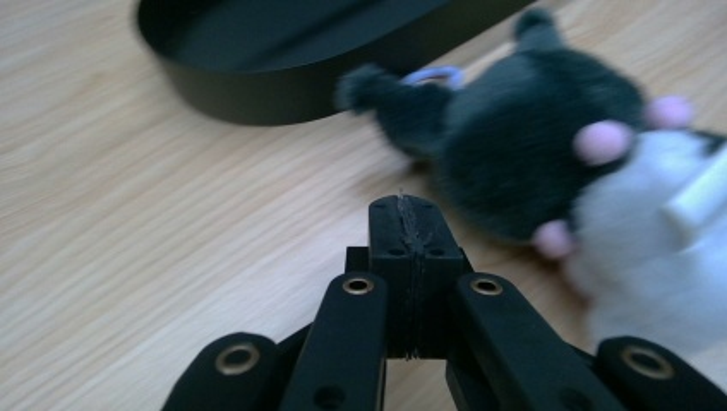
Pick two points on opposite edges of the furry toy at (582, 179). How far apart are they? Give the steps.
True size ~ 5.2 cm
Opposite edges: (523, 244), (656, 101)
Size in the image = sqrt((656 - 523)**2 + (244 - 101)**2) = 195 px
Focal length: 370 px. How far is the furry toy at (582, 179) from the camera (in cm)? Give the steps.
Distance from the camera = focal length * true size / size in the image = 370 * 5.2 / 195 = 9.9 cm
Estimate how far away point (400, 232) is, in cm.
8.9
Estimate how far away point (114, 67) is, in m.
0.217
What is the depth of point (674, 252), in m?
0.079
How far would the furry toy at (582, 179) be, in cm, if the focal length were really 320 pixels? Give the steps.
Distance from the camera = focal length * true size / size in the image = 320 * 5.2 / 195 = 8.5 cm
